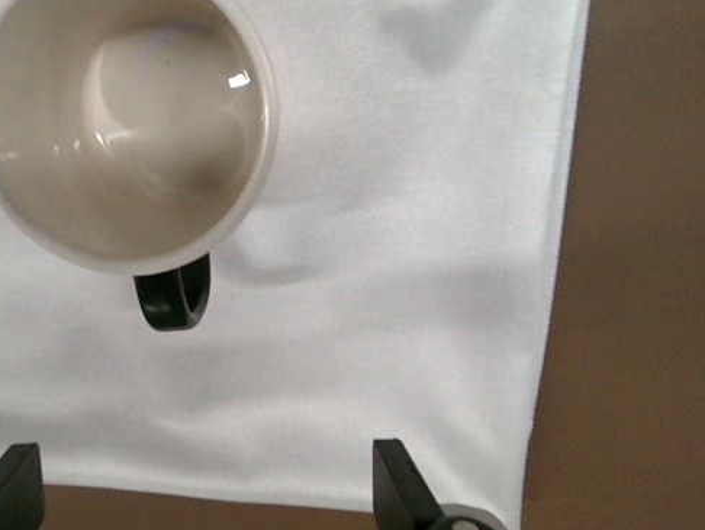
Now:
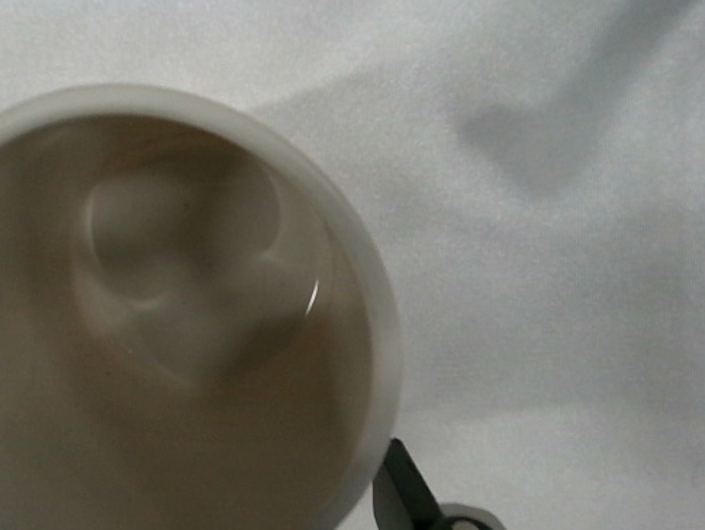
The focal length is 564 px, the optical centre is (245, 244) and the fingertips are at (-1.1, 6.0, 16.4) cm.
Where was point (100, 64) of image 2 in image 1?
out of view
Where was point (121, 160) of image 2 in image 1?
[125, 24]
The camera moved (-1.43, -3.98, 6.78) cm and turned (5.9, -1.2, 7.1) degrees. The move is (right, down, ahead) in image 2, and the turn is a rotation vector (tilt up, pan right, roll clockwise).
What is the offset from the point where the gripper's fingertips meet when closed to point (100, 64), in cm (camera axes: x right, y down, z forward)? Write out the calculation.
In image 1: out of view, so can't triangulate
Depth ≈ 16.9 cm
Right of the camera = (x - centre x) · depth / focal length = (100 - 245) · 16.9 / 564 = -4.3 cm
Down from the camera = (y - centre y) · depth / focal length = (64 - 244) · 16.9 / 564 = -5.4 cm
Offset = (right, down, depth) - fingertips = (-4.3, -5.4, 16.9) - (-1.1, 6.0, 16.4) = (-3.2, -11.4, 0.5) cm
Between the fingers? no
